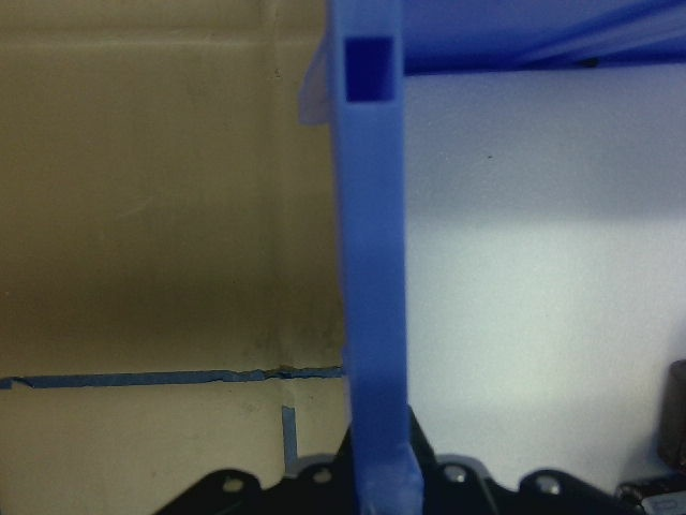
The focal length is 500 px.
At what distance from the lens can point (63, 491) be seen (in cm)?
38.9

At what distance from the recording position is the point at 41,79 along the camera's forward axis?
0.32 metres

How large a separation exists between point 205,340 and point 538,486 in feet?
0.97

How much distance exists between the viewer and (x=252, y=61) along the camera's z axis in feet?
1.05

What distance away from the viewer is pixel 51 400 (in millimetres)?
370

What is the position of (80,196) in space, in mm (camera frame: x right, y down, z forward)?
(-181, -41, 336)

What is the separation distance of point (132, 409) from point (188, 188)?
175mm

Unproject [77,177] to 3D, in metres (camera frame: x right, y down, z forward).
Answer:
(-0.181, -0.053, 0.333)

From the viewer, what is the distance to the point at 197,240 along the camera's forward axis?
1.137ft

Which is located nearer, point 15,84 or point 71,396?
point 15,84

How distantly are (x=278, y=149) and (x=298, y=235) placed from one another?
0.198 ft

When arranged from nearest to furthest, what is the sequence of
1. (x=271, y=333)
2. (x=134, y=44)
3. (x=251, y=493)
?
(x=251, y=493) → (x=134, y=44) → (x=271, y=333)

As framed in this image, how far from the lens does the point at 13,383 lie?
1.199 ft

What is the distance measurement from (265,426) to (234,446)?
30 millimetres

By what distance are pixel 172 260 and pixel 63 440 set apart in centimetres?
17.0

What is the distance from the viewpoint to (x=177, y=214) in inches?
13.44

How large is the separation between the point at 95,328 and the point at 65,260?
0.175 ft

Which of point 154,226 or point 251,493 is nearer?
point 251,493

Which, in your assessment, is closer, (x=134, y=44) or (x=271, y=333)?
(x=134, y=44)

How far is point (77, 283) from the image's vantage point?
350 millimetres

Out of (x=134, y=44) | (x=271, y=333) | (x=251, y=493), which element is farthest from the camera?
(x=271, y=333)

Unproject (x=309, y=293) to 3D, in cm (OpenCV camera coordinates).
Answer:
(-2.8, 2.7, 35.9)

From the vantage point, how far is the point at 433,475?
0.12 m
